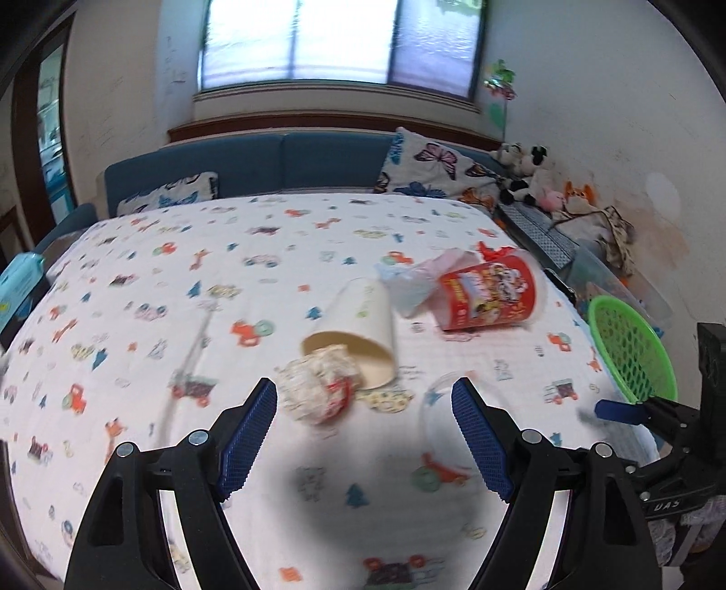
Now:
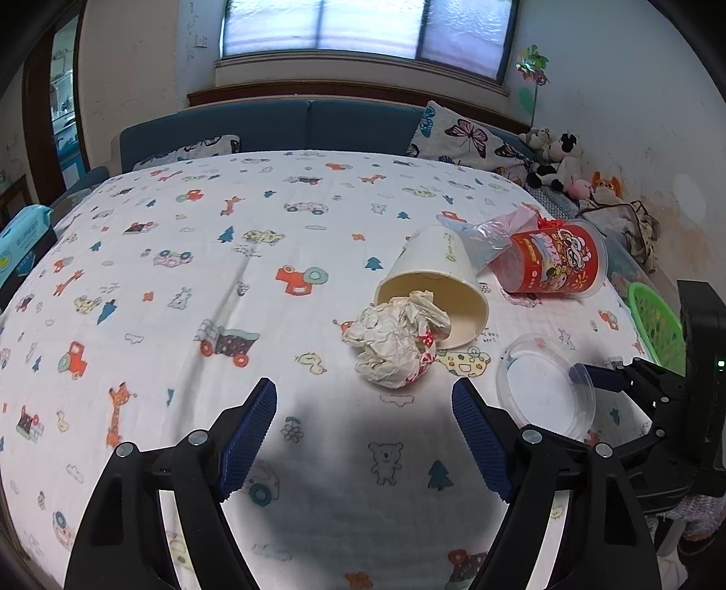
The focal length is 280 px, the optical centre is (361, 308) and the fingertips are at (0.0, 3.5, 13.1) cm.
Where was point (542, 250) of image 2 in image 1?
[469, 289]
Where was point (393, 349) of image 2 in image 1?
[306, 395]
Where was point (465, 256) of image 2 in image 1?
[384, 306]
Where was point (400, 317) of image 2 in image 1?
[316, 368]
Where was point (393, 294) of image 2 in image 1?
[317, 346]
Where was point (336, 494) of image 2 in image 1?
[271, 505]
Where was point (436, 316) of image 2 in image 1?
[342, 368]
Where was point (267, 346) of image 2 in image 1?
[223, 390]
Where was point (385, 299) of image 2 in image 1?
[310, 351]
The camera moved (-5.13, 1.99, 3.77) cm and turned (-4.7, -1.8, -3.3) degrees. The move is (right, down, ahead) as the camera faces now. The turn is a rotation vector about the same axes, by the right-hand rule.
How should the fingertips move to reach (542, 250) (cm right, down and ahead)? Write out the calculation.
In image 1: (469, 289)
Lens distortion: too large to triangulate
Depth: about 21.5 cm
Right of the camera: about 16.6 cm
Down from the camera: about -5.4 cm
Offset = (right, down, depth) - fingertips = (16.6, -5.4, 21.5) - (0.0, 3.5, 13.1) = (16.6, -8.9, 8.4) cm
Would closing now pinch that exact spot? no
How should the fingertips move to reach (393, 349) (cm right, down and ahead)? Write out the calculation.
In image 1: (306, 395)
Lens distortion: small
Without the rotation = (306, 395) rotated by (4.7, 1.8, 3.3) degrees = (312, 367)
Disparity in x = 312 - 393 = -81 px
Pixels from centre = 312 - 361 = -49 px
Depth = (focal length * move right - pixels from centre * move ahead) / disparity = (280 * (-5.13) - (-49) * 3.77) / (-81) = (-1436.4 - (-184.73)) / (-81) = -1251.67 / (-81) = 15.5 cm
Right of the camera = (x - centre x) * depth / focal length = (393 - 361) * 15.5 / 280 = 1.8 cm
Down from the camera = (y - centre y) * depth / focal length = (349 - 308) * 15.5 / 280 = 2.3 cm
Offset = (right, down, depth) - fingertips = (1.8, 2.3, 15.5) - (0.0, 3.5, 13.1) = (1.8, -1.2, 2.4) cm
Would closing now pinch that exact spot? no
